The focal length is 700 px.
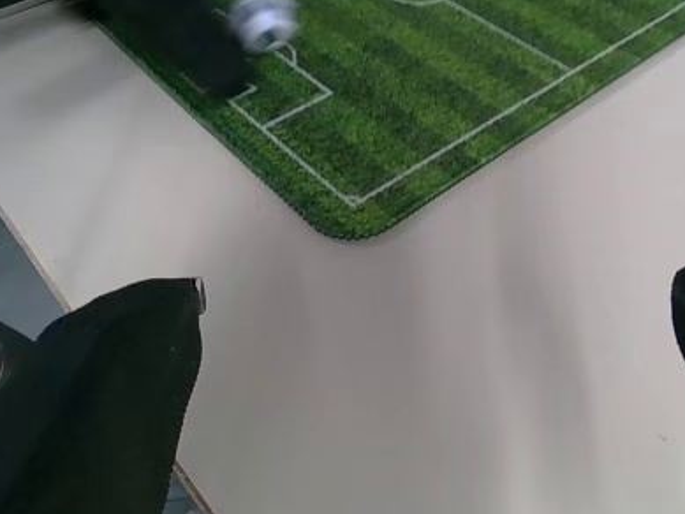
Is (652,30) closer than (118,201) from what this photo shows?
No

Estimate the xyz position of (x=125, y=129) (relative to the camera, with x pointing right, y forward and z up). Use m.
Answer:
(-0.074, 0.249, 0.044)

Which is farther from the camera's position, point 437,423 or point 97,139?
point 97,139

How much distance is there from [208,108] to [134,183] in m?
0.040

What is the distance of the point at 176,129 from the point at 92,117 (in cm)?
3.2

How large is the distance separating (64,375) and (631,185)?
0.187 metres

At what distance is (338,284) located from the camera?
0.652ft

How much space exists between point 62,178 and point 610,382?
0.589 ft

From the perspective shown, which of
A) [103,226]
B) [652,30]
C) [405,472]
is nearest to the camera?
[405,472]

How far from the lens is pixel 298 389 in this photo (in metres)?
0.178

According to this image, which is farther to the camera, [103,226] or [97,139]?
[97,139]

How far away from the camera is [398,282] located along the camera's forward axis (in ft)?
0.647

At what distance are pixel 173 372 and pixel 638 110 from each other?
202mm

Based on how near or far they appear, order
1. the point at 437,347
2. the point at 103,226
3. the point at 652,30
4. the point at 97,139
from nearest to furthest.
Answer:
the point at 437,347, the point at 103,226, the point at 97,139, the point at 652,30

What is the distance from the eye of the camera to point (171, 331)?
96mm

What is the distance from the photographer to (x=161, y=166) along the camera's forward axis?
0.773ft

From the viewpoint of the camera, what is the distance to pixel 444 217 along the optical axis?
0.212m

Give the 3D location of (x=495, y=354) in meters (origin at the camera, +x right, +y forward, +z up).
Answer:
(0.040, 0.180, -0.025)

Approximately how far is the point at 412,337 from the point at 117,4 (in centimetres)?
15.8

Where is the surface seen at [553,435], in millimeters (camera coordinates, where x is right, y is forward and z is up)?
(50, 164, -43)

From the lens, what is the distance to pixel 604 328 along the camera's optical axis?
182mm

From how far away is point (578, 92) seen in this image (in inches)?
9.63

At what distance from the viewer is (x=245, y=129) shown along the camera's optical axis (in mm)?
242
